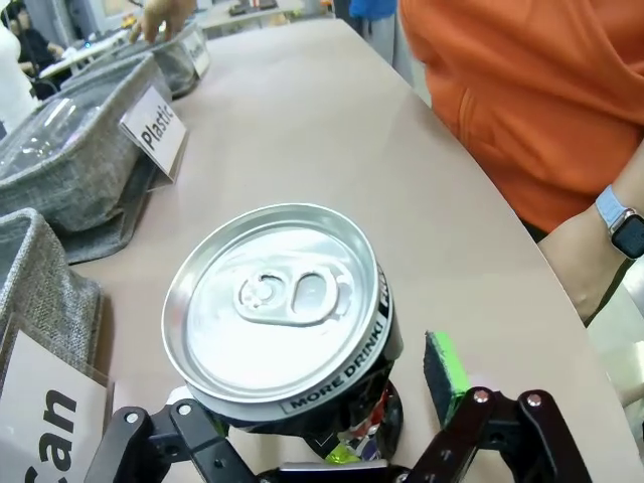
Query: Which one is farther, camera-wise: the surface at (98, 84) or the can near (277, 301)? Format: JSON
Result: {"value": "surface at (98, 84)"}
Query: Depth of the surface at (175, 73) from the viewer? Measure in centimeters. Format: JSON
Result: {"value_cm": 49.5}
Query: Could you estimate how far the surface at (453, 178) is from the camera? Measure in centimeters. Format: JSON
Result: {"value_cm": 30.5}
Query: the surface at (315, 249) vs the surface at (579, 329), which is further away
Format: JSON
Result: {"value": "surface at (579, 329)"}
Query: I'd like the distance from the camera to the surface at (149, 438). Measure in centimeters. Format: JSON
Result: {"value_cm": 8.7}
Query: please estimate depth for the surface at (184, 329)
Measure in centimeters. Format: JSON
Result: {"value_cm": 8.5}
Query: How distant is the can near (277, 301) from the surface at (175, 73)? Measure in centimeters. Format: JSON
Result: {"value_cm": 54.9}
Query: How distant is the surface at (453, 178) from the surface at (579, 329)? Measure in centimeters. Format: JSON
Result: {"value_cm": 17.0}
